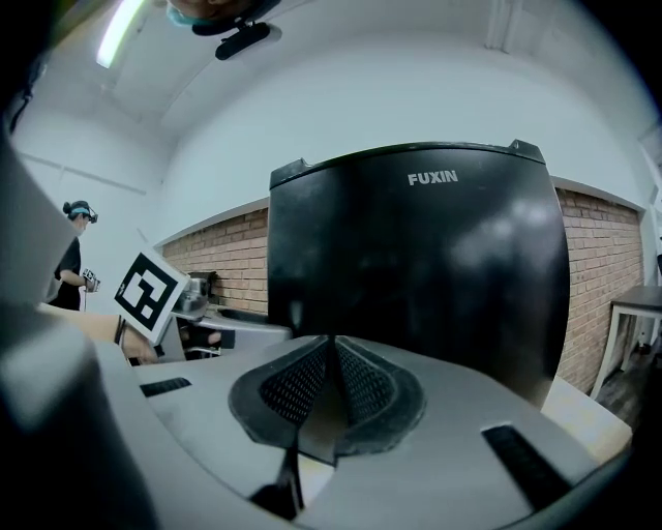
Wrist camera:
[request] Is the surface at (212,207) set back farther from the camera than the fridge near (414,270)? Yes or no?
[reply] Yes.
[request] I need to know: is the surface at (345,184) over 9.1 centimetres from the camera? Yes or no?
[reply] Yes.
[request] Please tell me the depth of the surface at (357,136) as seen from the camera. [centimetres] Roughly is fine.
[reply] 54 centimetres.
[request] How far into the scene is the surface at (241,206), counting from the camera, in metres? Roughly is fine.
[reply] 0.73 metres.
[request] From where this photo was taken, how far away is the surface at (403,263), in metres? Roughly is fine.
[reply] 0.14 metres.
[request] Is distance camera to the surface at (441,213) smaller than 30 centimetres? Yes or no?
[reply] Yes.
